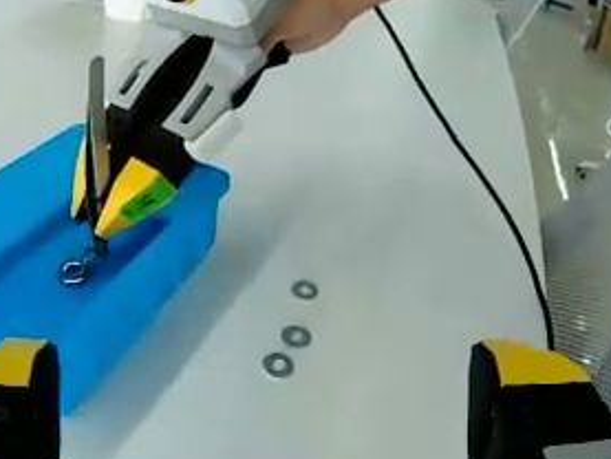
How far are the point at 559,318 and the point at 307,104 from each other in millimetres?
332

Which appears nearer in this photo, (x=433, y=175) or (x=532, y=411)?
(x=532, y=411)

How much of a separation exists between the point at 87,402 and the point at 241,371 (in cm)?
7.8

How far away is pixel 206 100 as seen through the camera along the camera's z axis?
0.764 ft

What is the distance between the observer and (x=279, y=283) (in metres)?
0.281

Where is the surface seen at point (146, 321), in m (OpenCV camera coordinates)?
(-0.082, 0.051, 0.235)

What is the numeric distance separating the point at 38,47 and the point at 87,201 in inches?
17.53

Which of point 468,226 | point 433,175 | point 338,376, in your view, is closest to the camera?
point 338,376

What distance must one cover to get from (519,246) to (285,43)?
235 mm

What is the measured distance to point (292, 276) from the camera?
0.941 feet

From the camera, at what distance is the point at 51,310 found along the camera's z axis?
227 mm

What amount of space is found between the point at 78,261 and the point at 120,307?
0.075m

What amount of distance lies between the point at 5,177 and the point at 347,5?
0.790 feet

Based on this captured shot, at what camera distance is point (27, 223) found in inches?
10.26

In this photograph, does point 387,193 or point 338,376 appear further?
point 387,193

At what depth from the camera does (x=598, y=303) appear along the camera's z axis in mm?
279

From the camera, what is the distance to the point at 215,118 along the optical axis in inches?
9.05

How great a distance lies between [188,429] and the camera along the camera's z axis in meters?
0.197

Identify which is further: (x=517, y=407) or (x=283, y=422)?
(x=283, y=422)

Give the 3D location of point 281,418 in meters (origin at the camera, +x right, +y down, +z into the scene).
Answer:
(-0.010, 0.091, 0.211)

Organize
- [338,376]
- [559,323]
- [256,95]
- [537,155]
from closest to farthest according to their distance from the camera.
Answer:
[338,376]
[559,323]
[256,95]
[537,155]

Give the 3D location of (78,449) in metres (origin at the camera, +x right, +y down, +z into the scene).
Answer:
(-0.096, 0.103, 0.174)

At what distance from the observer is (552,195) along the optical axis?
1.959 m
